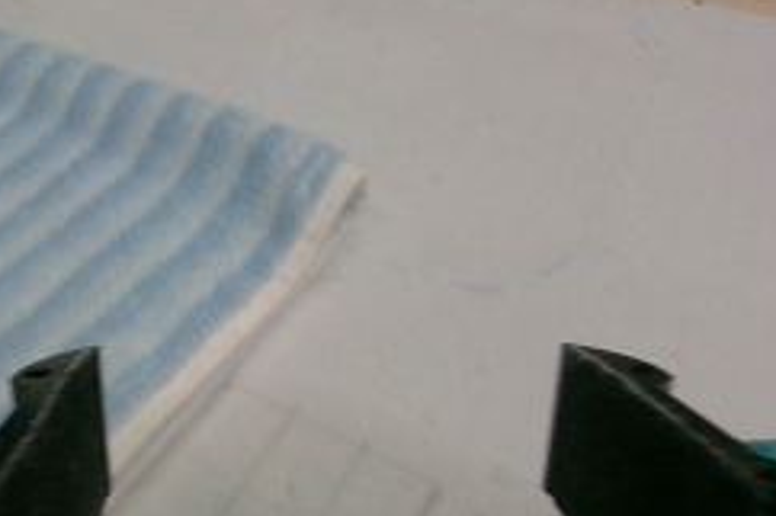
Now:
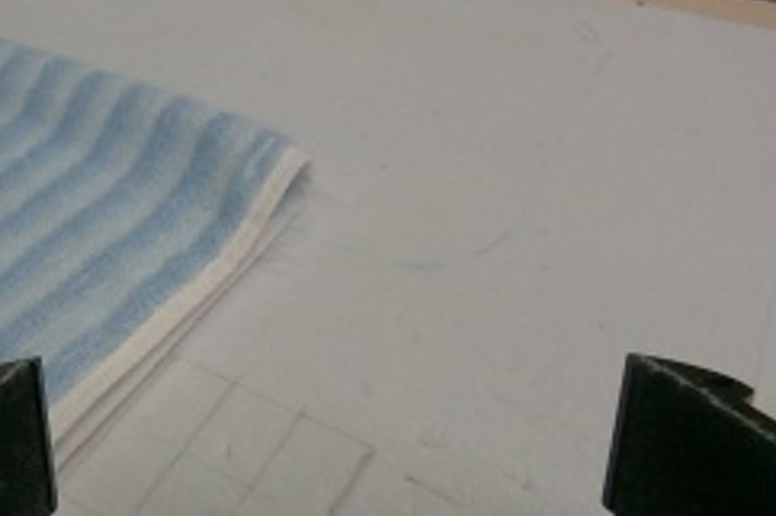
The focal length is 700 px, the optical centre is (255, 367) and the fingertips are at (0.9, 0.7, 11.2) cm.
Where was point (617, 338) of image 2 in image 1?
[689, 365]
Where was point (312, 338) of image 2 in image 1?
[372, 366]
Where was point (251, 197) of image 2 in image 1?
[306, 215]
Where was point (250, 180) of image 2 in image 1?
[304, 197]
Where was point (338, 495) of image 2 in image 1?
out of view
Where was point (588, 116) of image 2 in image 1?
[649, 126]
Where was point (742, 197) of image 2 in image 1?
out of view
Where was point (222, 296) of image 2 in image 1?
[277, 320]
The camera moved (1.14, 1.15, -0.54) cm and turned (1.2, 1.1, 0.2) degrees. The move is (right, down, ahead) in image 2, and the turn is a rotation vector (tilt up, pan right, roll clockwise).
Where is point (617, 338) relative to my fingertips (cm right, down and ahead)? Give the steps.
Same point in image 1: (689, 365)
Lens distortion: small
Corrected for the turn = (689, 365) rotated by (-1.2, -1.1, -0.2) degrees = (671, 378)
Shift in x = 671 − 617 = 54 px
Pixels from centre = 671 − 255 = 416 px
Depth = (focal length × move right − pixels from centre × move ahead) ÷ shift = (700 × 1.14 − 416 × (-0.54)) ÷ 54 = (798 − (-224.64)) ÷ 54 = 1022.64 ÷ 54 = 18.9 cm
Right of the camera = (x − centre x) × depth ÷ focal length = (617 − 255) × 18.9 ÷ 700 = 9.8 cm
Down from the camera = (y − centre y) × depth ÷ focal length = (338 − 367) × 18.9 ÷ 700 = -0.8 cm
From the fingertips = (right, down, depth) − fingertips = (9.8, -0.8, 18.9) − (0.9, 0.7, 11.2) = (8.9, -1.5, 7.7) cm
Between the fingers? no
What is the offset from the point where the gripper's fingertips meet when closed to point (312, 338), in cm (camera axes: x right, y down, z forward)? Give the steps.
Same point in image 1: (372, 366)
Lens distortion: small
Corrected for the turn = (372, 366) rotated by (-1.2, -1.1, -0.2) degrees = (358, 380)
Shift in x = 358 − 312 = 46 px
Pixels from centre = 358 − 255 = 103 px
Depth = (focal length × move right − pixels from centre × move ahead) ÷ shift = (700 × 1.14 − 103 × (-0.54)) ÷ 46 = (798 − (-55.62)) ÷ 46 = 853.62 ÷ 46 = 18.6 cm
Right of the camera = (x − centre x) × depth ÷ focal length = (312 − 255) × 18.6 ÷ 700 = 1.5 cm
Down from the camera = (y − centre y) × depth ÷ focal length = (338 − 367) × 18.6 ÷ 700 = -0.8 cm
From the fingertips = (right, down, depth) − fingertips = (1.5, -0.8, 18.6) − (0.9, 0.7, 11.2) = (0.6, -1.5, 7.4) cm
Between the fingers? no
